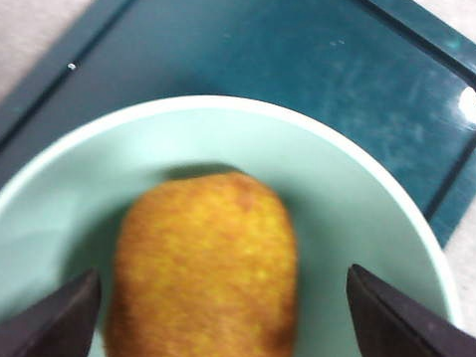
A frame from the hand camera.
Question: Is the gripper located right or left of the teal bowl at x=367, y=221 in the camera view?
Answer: left

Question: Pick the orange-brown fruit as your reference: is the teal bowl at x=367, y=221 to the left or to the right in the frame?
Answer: right

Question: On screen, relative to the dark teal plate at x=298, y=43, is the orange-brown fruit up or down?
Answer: down

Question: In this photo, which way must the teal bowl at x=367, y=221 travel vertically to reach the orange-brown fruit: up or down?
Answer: down

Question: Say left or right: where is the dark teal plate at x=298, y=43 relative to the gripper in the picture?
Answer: right

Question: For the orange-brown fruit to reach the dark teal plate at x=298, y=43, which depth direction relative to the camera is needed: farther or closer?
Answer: farther

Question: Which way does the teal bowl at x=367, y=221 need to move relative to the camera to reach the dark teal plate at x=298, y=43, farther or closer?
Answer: farther

